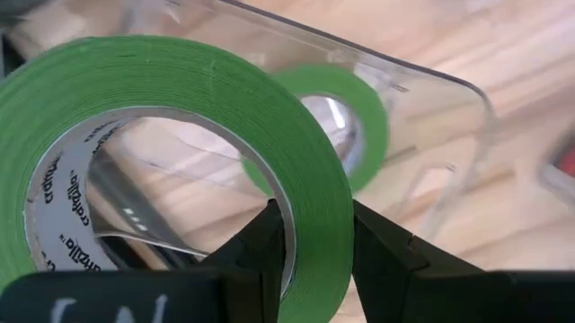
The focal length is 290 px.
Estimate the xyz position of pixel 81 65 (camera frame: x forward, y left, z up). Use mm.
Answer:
(75, 54, 26)

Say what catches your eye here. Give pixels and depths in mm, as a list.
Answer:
- green tape roll (171,81): 76 mm

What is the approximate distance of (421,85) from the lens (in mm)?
242

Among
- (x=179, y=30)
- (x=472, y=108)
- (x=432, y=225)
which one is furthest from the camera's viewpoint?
(x=432, y=225)

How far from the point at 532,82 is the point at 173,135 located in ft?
1.02

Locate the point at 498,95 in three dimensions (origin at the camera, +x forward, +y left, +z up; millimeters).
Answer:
(245, -177, 59)

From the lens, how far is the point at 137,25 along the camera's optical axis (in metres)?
0.22

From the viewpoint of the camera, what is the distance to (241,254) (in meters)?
0.07

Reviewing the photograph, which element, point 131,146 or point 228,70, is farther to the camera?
point 131,146

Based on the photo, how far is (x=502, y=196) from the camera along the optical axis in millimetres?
286

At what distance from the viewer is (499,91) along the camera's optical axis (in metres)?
0.24

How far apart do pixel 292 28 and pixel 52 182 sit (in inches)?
7.42

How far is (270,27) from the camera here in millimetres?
223

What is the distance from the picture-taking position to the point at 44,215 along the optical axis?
0.09m

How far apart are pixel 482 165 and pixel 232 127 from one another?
27.7 centimetres

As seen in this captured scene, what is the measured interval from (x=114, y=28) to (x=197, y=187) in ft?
0.49

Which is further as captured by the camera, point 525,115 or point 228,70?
point 525,115

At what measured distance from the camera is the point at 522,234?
1.006ft
